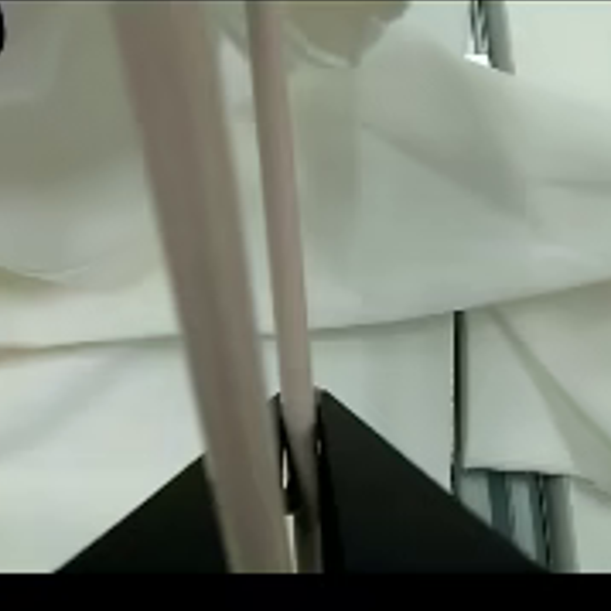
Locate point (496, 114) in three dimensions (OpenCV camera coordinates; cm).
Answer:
(7.2, -7.2, 31.2)

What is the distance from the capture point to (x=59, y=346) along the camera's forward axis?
0.864 feet

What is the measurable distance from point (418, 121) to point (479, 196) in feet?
0.118

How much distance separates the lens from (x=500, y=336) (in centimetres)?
31.1

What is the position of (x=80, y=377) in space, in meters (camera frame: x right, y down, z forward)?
(-0.073, 0.023, 0.264)

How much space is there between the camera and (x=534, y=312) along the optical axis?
0.314m

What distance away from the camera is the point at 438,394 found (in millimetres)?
300

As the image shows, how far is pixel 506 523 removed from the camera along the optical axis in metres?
0.302

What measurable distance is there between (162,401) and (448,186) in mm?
131

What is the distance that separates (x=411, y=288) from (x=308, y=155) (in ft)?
0.200

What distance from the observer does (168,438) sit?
0.883ft

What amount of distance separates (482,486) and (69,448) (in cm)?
14.7

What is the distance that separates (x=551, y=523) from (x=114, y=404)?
0.545 feet

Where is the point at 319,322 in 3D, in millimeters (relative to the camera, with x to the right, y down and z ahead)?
(5, 6, 289)

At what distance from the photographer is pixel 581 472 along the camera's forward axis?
0.311 m

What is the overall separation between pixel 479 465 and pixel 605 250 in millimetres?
92

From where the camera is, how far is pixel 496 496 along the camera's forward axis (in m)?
0.302

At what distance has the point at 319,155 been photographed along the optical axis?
0.299 meters
